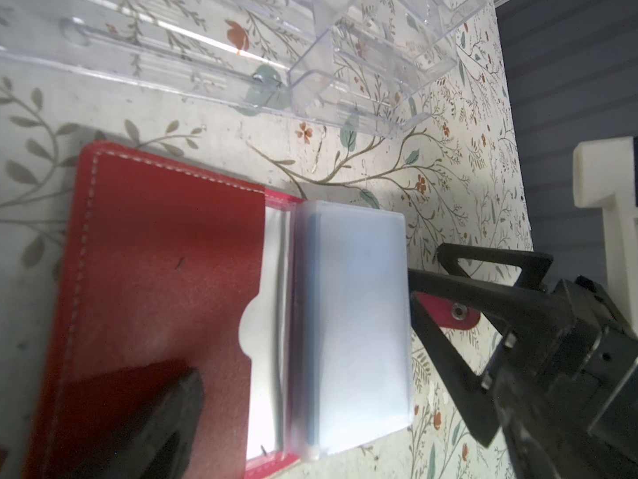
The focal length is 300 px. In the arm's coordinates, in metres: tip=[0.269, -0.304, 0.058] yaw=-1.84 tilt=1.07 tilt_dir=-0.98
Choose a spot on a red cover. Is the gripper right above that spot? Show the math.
Red cover: at (166, 230)
Where the gripper would land: (270, 364)
Gap right in the picture: about -0.047 m
Gap up in the picture: about 0.045 m
Picture right, in the arm's axes = (cos(yaw), sin(yaw)) = (cos(-1.84), sin(-1.84)) = (-0.266, -0.964)
Picture up, in the arm's axes = (-sin(yaw), cos(yaw)) = (0.964, -0.266)
Move = gap right * picture right + gap up * picture up = -0.047 * (-0.266, -0.964) + 0.045 * (0.964, -0.266) = (0.056, 0.033) m
New position = tip + move = (0.269, -0.304) + (0.056, 0.033) = (0.325, -0.271) m
Length of the move = sqrt(0.056^2 + 0.033^2) = 0.065 m
Lined up (within 0.02 m)? 0.065 >= 0.02, so no
